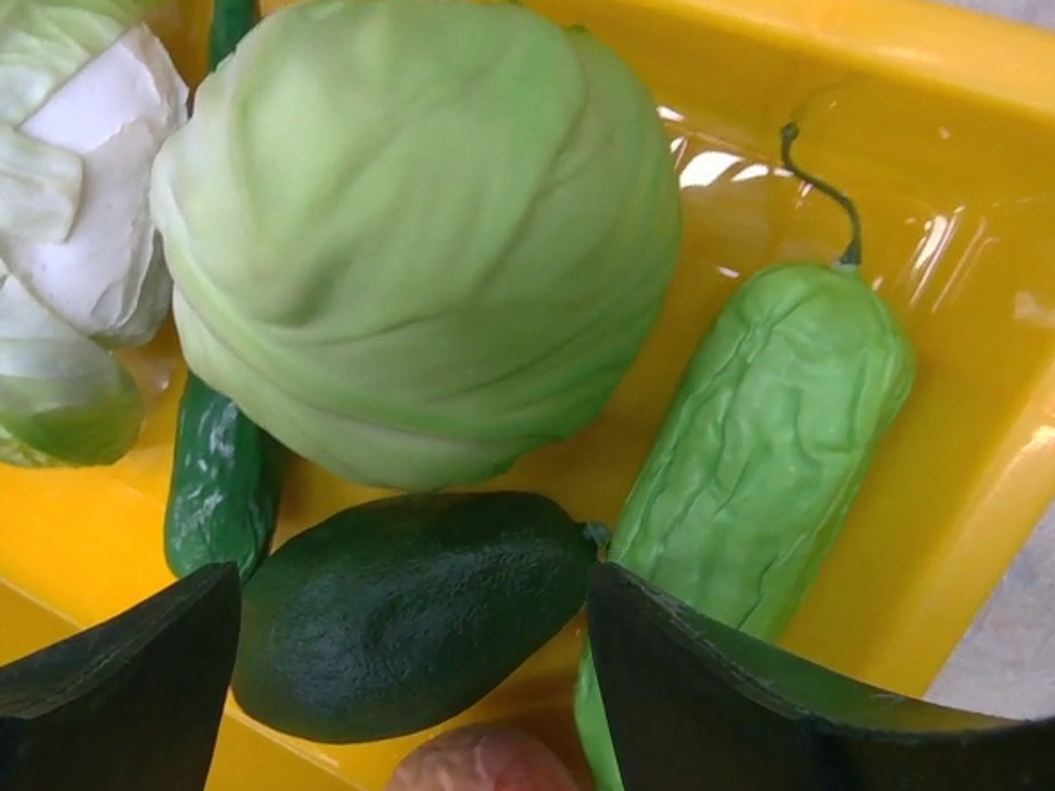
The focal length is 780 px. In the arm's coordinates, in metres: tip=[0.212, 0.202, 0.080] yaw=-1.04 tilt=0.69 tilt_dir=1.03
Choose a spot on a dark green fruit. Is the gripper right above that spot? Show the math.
Dark green fruit: pixel (414, 595)
Spot straight below the gripper: (451, 540)
Offset right in the picture ≈ -0.006 m
Offset up in the picture ≈ -0.010 m
Picture right, in the arm's axes = (cos(yaw), sin(yaw)) = (cos(-1.04), sin(-1.04)) = (0.506, -0.862)
Picture up, in the arm's axes = (-sin(yaw), cos(yaw)) = (0.862, 0.506)
Move = offset right × picture right + offset up × picture up = -0.006 × (0.506, -0.862) + (-0.010) × (0.862, 0.506) = (-0.012, 0.000) m
Goal = tip + move = (0.212, 0.202) + (-0.012, 0.000) = (0.200, 0.202) m
Length of the move = √((-0.012)² + 0.000²) = 0.012 m
Lined up (within 0.02 m)? 0.012 < 0.02, so yes
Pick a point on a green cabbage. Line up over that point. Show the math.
Green cabbage: pixel (414, 203)
Spot straight below the gripper: (451, 540)
Offset right in the picture ≈ 0.008 m (measured parallel to the ground, though from here the point appears left of the landing spot)
Offset up in the picture ≈ 0.069 m
Picture right, in the arm's axes = (cos(yaw), sin(yaw)) = (cos(-1.04), sin(-1.04)) = (0.506, -0.862)
Picture up, in the arm's axes = (-sin(yaw), cos(yaw)) = (0.862, 0.506)
Move = offset right × picture right + offset up × picture up = 0.008 × (0.506, -0.862) + 0.069 × (0.862, 0.506) = (0.064, 0.028) m
Goal = tip + move = (0.212, 0.202) + (0.064, 0.028) = (0.276, 0.230) m
Length of the move = √(0.064² + 0.028²) = 0.070 m
Lined up before the move (within 0.02 m)? 0.070 ≥ 0.02, so no
